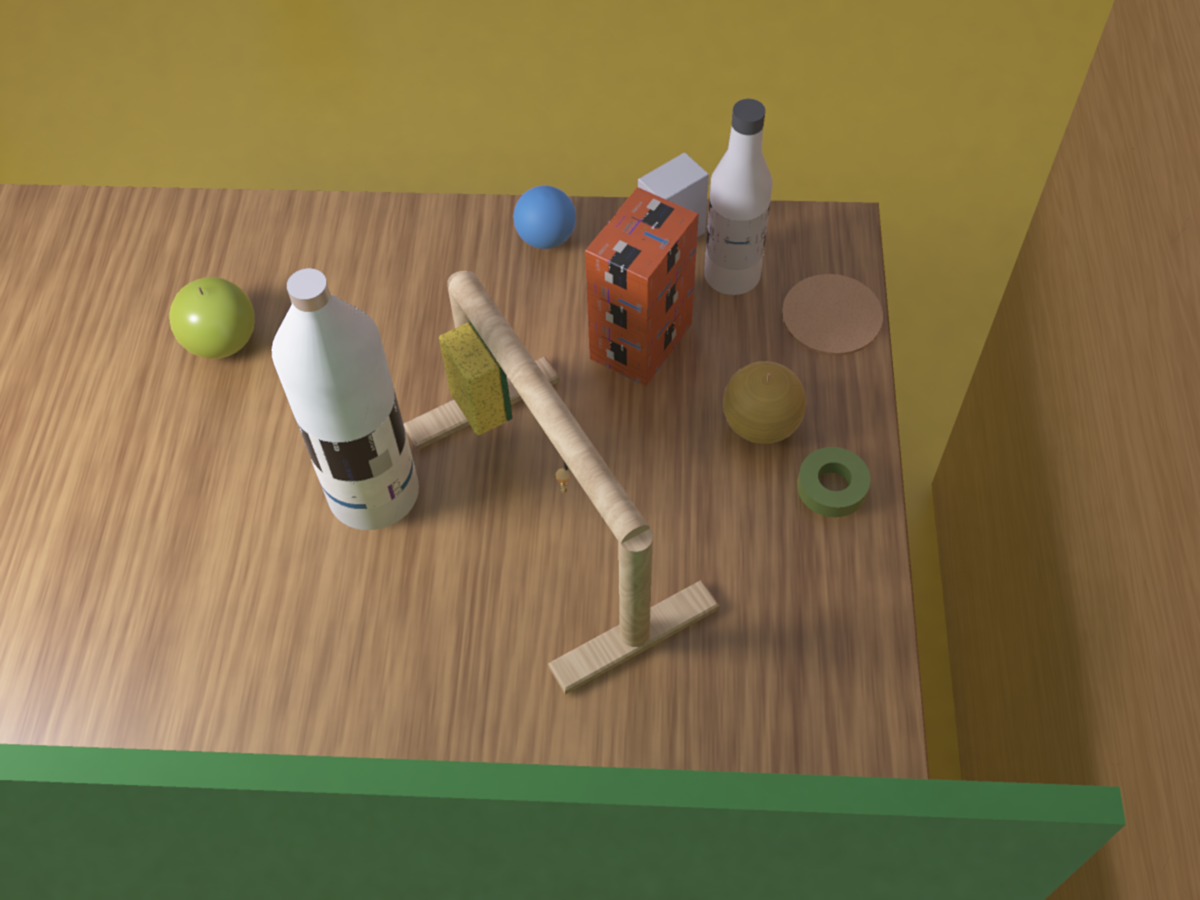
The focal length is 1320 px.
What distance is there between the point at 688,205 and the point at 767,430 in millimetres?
279

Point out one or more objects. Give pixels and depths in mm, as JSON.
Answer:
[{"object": "bottle", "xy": [345, 405], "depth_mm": 1077}]

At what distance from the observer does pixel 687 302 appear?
1.325m

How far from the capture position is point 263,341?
1372 millimetres

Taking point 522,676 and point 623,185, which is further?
point 623,185

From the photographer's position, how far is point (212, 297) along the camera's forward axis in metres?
1.307

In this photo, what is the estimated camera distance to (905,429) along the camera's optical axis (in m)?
2.031

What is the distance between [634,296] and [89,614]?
0.578 metres

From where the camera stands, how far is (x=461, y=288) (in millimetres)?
1143

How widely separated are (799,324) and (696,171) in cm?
19.0

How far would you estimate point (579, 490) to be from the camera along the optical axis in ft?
4.164

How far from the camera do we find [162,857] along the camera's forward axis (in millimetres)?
833

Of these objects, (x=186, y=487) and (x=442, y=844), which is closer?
(x=442, y=844)

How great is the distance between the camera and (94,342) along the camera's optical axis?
4.512ft

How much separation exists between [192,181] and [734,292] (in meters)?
1.316

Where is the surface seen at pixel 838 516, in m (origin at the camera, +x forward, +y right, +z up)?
(1.247, 0.225, -0.063)

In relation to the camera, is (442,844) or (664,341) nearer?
(442,844)

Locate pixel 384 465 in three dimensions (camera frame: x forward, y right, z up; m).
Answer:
(1.172, -0.191, -0.014)
